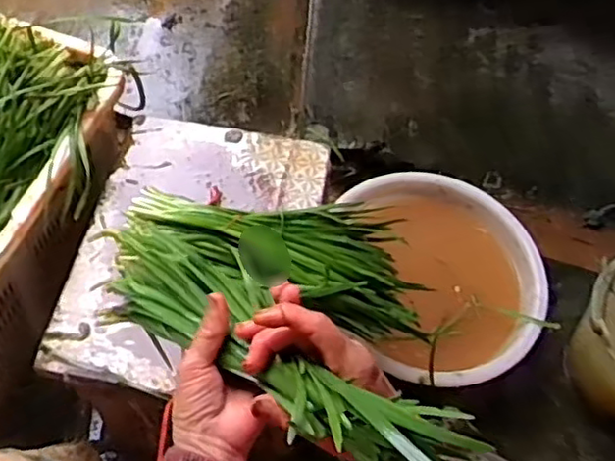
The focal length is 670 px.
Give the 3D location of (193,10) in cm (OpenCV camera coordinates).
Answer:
(-28.0, -54.3, 162.7)

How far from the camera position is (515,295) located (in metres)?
1.22

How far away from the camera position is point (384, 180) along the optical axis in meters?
1.23

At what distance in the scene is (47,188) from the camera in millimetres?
854

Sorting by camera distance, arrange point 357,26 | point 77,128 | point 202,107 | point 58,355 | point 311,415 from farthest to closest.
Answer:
point 357,26
point 202,107
point 77,128
point 58,355
point 311,415

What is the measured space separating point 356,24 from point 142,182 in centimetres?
87.3

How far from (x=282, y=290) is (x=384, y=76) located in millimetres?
1128

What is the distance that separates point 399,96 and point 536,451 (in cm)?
80.6

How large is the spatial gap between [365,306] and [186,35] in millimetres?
953

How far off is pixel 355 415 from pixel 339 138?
106.5 centimetres

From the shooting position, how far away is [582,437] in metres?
1.17

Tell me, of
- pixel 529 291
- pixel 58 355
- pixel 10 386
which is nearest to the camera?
pixel 58 355

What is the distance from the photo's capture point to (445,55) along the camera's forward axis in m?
1.60

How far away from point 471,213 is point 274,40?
0.72m

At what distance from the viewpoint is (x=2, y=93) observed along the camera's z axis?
897 millimetres

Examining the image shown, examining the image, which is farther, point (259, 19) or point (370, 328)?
point (259, 19)

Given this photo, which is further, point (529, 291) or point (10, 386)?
point (529, 291)

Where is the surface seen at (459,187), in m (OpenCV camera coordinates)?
(0.267, -0.076, 1.207)

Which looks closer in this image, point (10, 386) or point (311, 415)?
point (311, 415)

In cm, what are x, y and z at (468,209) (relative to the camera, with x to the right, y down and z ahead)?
(28.6, -3.8, 122.1)

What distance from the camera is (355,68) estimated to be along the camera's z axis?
61.60 inches

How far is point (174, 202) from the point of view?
0.93m

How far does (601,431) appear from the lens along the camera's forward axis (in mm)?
1181
